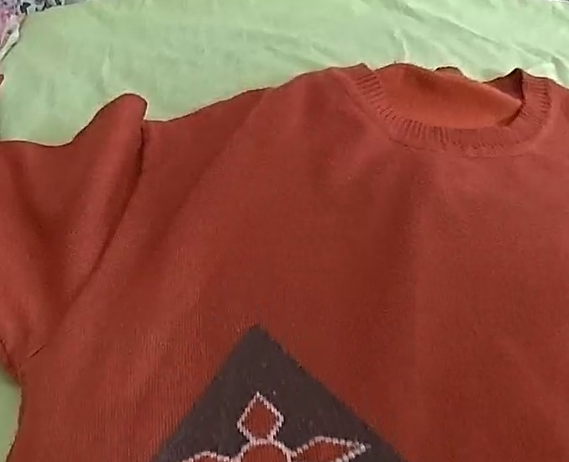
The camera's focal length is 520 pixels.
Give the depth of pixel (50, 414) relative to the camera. 0.192 meters
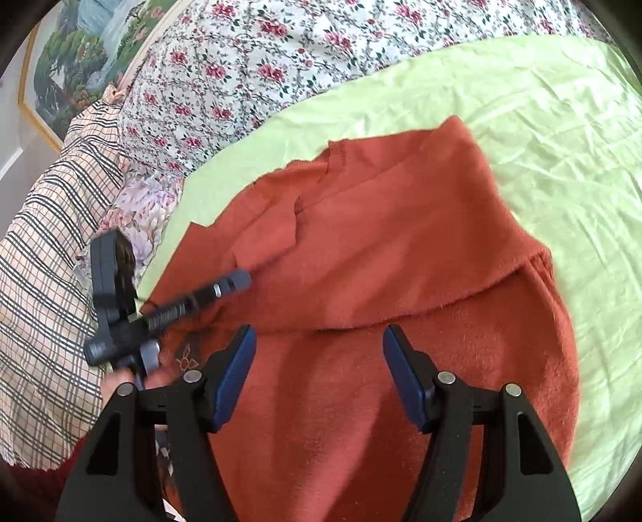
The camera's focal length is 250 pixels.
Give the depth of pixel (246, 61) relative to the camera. 0.331 meters
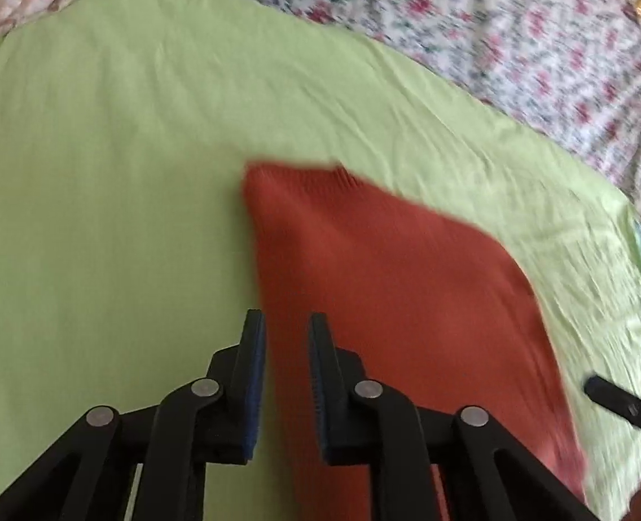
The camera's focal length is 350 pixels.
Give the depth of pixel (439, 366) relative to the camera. 0.195 meters
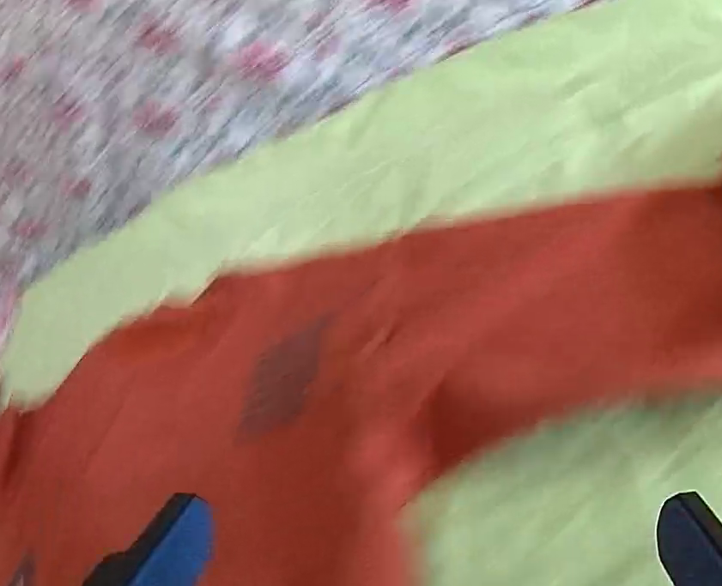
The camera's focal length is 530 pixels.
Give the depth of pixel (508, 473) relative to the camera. 0.221 meters
